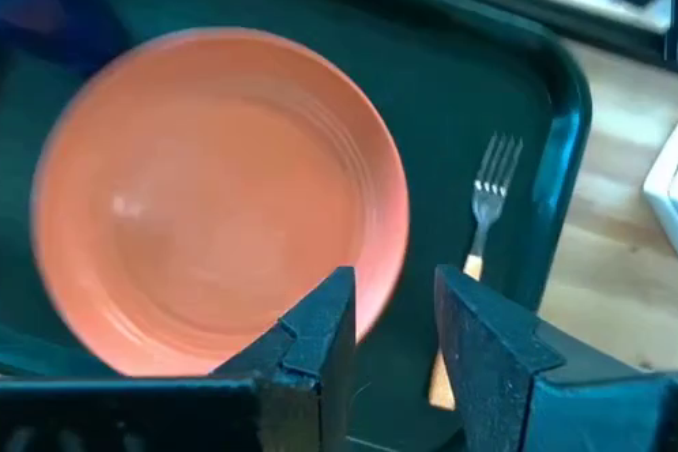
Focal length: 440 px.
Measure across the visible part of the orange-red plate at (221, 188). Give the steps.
Actual size ≈ 24.7 cm
Edges: (36, 239), (396, 155)
Apparent size = sqrt((396 - 36)^2 + (239 - 155)^2) = 370 px
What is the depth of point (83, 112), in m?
0.30
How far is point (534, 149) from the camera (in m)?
0.34
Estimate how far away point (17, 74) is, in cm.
33.1
